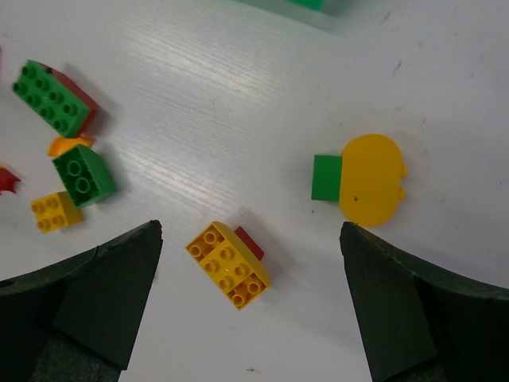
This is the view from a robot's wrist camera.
Question: What's the real length of the green studded brick at <328, 165>, longest dimension? Use a full sentence.
Answer: Judging from the image, the green studded brick at <328, 165> is about 0.031 metres long.

Question: What gripper opening do I need for the green studded brick at <328, 165>? Use a full sentence.
Answer: The span of the green studded brick at <328, 165> from edge to edge is 0.019 metres.

Question: How far apart, point to point, are the yellow brick at <56, 211> and the green studded brick at <328, 165>? Use a full sentence.
Answer: The yellow brick at <56, 211> and the green studded brick at <328, 165> sit about 0.242 metres from each other.

